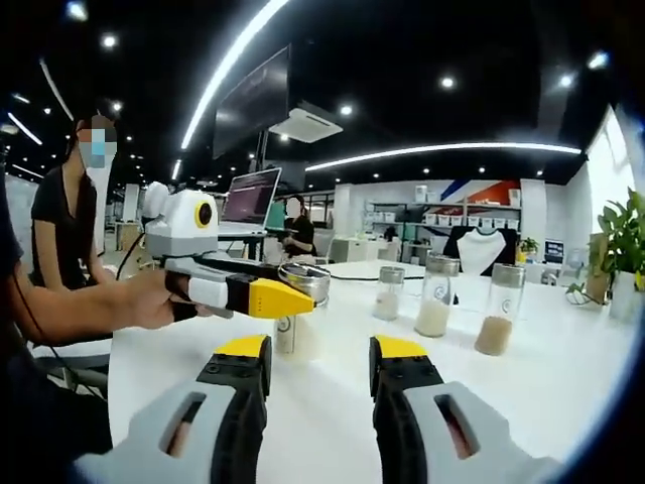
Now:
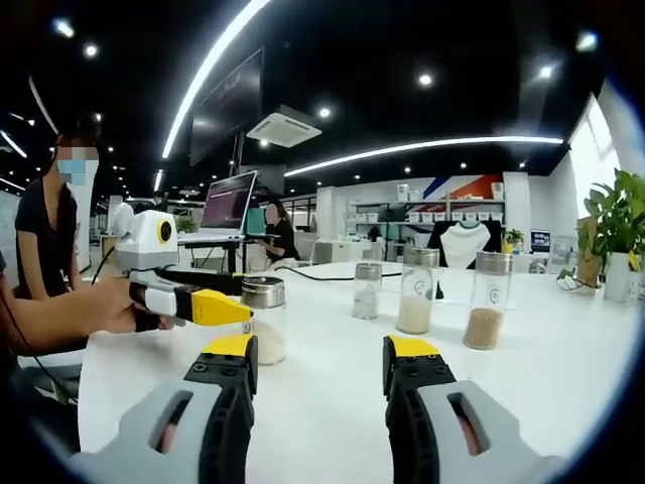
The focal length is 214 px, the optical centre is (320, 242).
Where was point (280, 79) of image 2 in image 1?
[302, 75]
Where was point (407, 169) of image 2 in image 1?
[426, 171]
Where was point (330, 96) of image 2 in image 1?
[352, 95]
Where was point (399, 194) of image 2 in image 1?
[417, 195]
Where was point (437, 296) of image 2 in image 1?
[454, 302]
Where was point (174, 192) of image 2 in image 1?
[192, 182]
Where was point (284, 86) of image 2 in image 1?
[306, 82]
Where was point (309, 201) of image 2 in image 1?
[327, 197]
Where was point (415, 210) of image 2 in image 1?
[432, 212]
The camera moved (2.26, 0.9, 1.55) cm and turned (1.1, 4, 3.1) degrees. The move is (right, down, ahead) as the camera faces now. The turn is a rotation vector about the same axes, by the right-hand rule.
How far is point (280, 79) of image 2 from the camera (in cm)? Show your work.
Match in image 1: (302, 75)
Lens distortion: too large to triangulate
Depth by eye: about 220.9 cm
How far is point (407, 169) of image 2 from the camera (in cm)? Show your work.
Match in image 1: (426, 171)
Lens distortion: too large to triangulate
Depth by eye: about 496.6 cm
